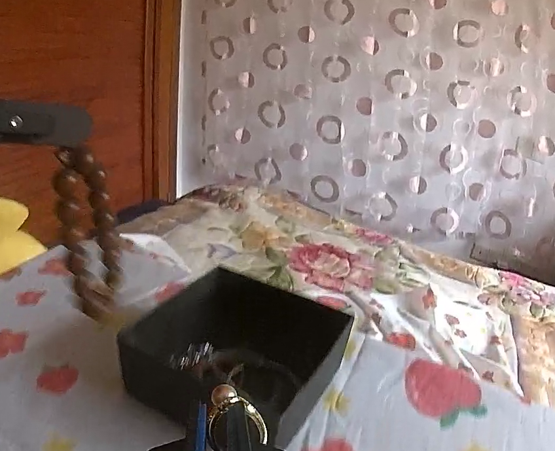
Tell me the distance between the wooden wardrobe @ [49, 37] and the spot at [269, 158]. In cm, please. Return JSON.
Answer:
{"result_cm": 146.7}
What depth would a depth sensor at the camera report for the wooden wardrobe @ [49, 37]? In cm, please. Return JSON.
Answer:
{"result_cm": 84.3}
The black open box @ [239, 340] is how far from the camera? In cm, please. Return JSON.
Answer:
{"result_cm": 33.9}
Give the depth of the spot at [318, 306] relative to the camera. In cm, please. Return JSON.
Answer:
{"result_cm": 30.7}
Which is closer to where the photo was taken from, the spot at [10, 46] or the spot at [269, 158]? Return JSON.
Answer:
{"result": "spot at [10, 46]"}
